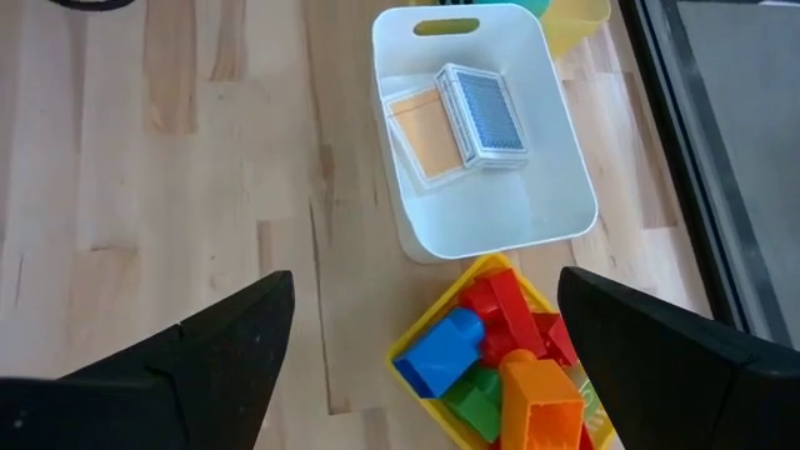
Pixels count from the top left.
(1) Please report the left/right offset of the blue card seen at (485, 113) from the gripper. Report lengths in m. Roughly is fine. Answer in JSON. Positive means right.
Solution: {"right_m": 0.06}
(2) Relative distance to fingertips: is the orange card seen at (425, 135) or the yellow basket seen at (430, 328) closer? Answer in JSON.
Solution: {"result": "yellow basket"}
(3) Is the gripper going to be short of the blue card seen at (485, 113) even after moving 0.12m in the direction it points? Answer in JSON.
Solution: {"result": true}
